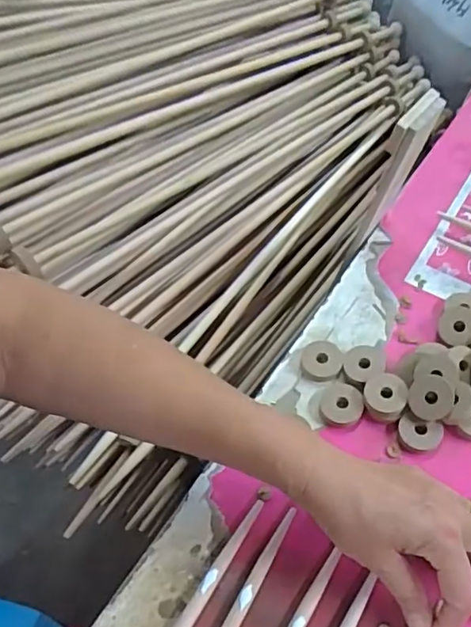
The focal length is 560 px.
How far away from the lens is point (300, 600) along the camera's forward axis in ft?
1.176

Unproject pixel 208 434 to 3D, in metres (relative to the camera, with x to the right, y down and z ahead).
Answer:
(-0.014, 0.076, 0.345)

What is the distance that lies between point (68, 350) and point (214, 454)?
0.353ft

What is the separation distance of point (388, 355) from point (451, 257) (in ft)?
0.444

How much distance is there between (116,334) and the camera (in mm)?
356

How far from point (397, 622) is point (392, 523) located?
3.38 inches

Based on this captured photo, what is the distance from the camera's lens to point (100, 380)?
35.2 cm

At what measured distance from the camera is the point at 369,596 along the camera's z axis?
0.351 m

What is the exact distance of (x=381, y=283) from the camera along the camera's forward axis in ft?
1.662

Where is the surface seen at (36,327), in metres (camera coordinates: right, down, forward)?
(-0.111, 0.011, 0.348)

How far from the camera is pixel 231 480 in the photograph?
16.28 inches

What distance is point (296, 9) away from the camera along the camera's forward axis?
769 mm

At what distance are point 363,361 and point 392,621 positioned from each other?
19.6 cm

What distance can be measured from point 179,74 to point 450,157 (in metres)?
0.329

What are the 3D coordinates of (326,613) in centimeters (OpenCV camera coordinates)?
(6.2, 20.2, 35.2)

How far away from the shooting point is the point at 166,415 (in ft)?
1.146

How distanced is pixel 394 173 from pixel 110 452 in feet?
1.152

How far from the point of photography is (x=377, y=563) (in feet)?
1.073
